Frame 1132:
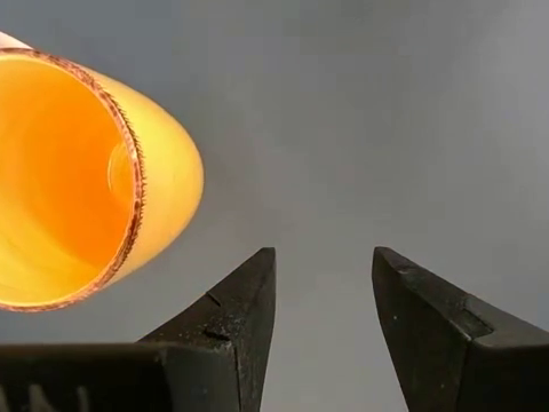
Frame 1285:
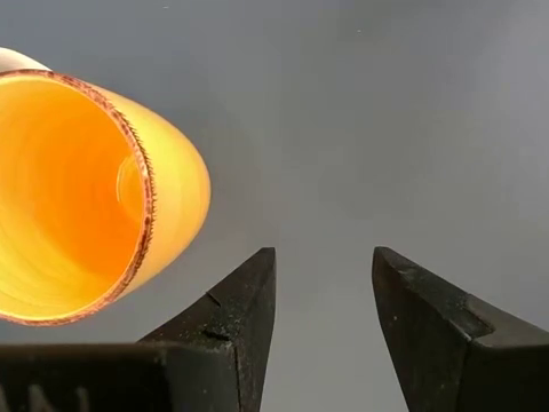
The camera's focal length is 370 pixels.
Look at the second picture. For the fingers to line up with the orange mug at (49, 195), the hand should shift 0.127 metres to the left.
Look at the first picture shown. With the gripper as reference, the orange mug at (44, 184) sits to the left.
